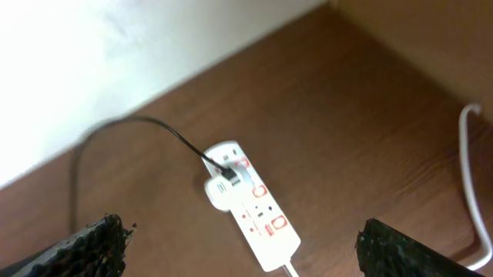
**Question:** Please find the distance between the power strip and the gripper's fingertips.
A: 0.386 meters B: 0.552 meters C: 0.189 meters D: 0.270 meters
**Answer:** D: 0.270 meters

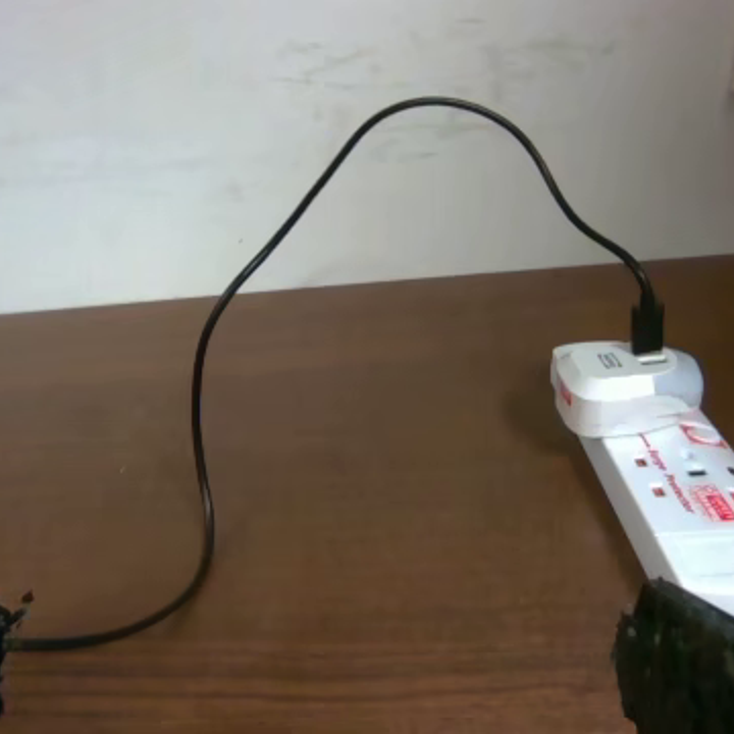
**Question:** Please find the distance between the power strip and the gripper's fingertips.
A: 0.252 meters B: 0.395 meters C: 0.619 meters
**Answer:** A: 0.252 meters

